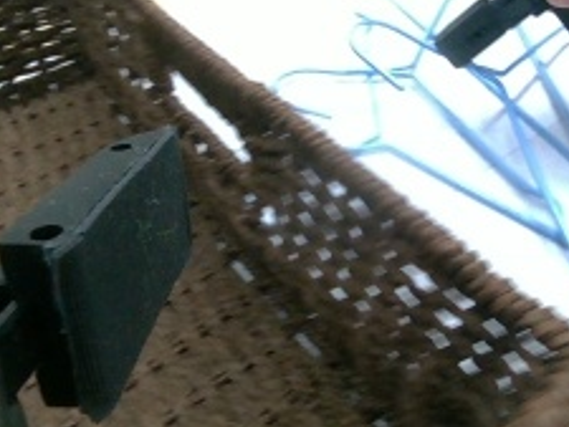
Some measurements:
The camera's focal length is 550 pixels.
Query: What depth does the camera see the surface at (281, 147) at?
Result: It's 19.9 cm away.
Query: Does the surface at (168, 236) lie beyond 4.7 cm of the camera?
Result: yes
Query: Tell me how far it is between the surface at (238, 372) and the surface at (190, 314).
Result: About 4.0 cm apart.
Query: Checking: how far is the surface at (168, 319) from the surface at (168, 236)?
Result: It comes to 17.9 cm.
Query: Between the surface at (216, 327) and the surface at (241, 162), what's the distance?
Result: Around 7.7 cm, point to point.
